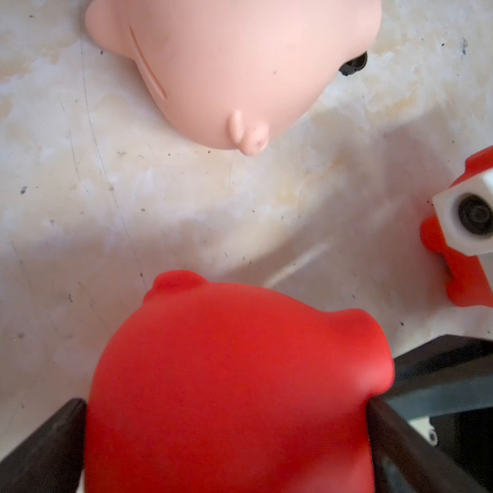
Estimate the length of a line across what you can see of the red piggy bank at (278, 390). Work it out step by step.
Actual span ≈ 8.9 cm
Opposite edges: (91, 390), (386, 390)
Span in pixels = 386 − 91 = 295 px
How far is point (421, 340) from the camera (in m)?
0.227
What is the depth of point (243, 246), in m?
0.184
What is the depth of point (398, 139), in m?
0.250
